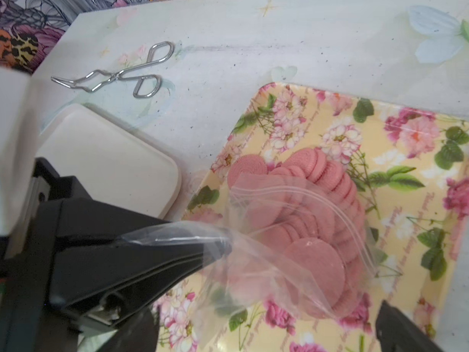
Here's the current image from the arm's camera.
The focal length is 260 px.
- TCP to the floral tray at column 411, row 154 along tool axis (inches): 5.5
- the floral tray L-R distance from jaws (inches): right 4.7
